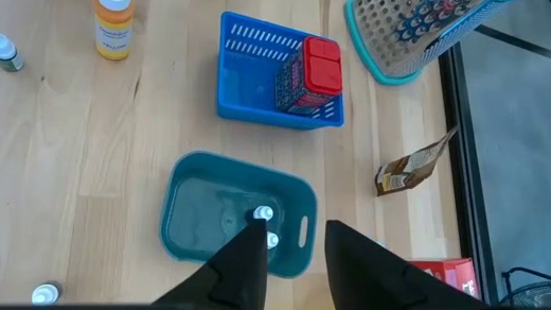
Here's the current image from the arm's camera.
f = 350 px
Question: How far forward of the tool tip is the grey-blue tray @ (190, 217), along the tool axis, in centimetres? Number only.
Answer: 23.4

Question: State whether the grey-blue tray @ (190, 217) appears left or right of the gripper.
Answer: left

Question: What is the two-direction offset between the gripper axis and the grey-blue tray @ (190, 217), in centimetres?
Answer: 9.4 to the left; 11.4 down

